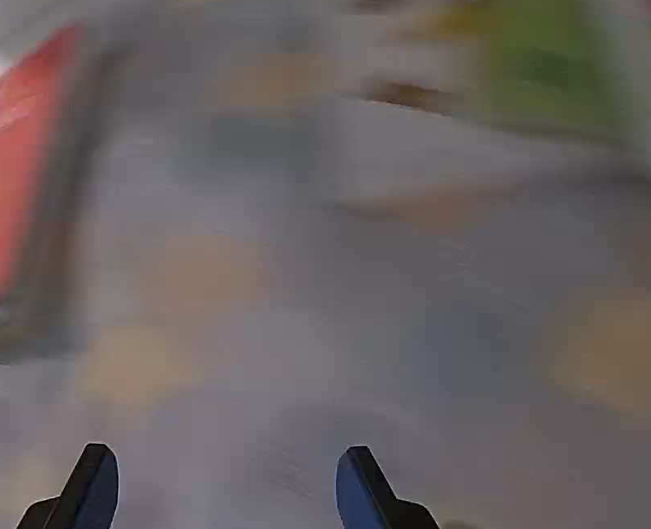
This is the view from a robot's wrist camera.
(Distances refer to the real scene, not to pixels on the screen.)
Based on this photo, what's the distance between the spot at [579, 39] and the spot at [425, 393]? Answer in a sentence.
The actual distance between the spot at [579, 39] and the spot at [425, 393] is close to 15.8 cm.
What's the camera depth reading for the spot at [611, 359]? Answer in a sentence.
As far as I can tell, the spot at [611, 359] is 13.8 cm from the camera.
What's the length of the vector from the spot at [110, 73] to the spot at [365, 272]? Answer in a sentence.
The Euclidean distance from the spot at [110, 73] to the spot at [365, 272] measures 23.7 cm.
Estimate the real-world distance between the spot at [257, 279] and the spot at [326, 349]. Answer in a sentence.
From the spot at [257, 279] to the spot at [326, 349] it is 4.1 cm.
How far is the spot at [425, 393] from where the picture was taken? Answer in a sentence.
Relative to the camera, the spot at [425, 393] sits at a depth of 15.5 cm.
Which one is deeper in the image, the spot at [365, 272] or the spot at [110, 73]? Answer in a sentence.
For the spot at [110, 73] versus the spot at [365, 272], the deeper object is the spot at [110, 73].
What is the distance between the camera and the spot at [579, 39]? Answer in a sentence.
Along the camera's viewing axis, the spot at [579, 39] is 17.8 cm out.
Range to the spot at [257, 279]? Answer in a sentence.
Relative to the camera, the spot at [257, 279] sits at a depth of 19.2 cm.
